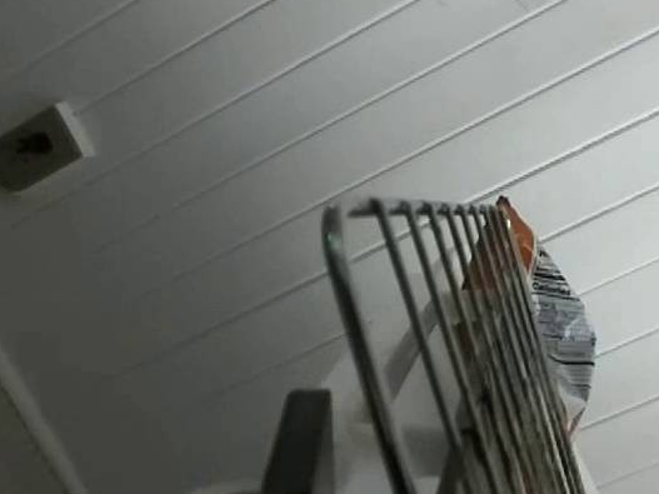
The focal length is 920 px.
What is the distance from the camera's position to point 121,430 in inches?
49.67

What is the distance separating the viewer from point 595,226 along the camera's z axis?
110.4cm

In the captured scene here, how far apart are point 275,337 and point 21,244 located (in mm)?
351

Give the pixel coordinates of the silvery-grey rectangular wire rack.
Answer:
[505, 402]

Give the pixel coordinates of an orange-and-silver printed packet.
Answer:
(560,334)

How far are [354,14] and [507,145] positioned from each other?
23.9 centimetres

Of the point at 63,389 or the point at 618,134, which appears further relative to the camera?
the point at 63,389

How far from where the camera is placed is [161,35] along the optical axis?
115.7cm

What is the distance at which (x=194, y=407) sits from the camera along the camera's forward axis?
1.24 meters

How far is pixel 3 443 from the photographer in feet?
3.95

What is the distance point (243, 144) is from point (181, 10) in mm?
173

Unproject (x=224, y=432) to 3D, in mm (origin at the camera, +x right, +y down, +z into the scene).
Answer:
(-140, 251, 1241)

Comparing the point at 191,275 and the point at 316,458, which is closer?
the point at 316,458

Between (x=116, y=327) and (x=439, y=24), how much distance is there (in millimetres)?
569

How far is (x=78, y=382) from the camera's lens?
1.26m

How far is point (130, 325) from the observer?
4.044ft

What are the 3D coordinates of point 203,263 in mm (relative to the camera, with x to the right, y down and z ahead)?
(-160, 22, 1201)

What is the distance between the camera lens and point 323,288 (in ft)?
3.87
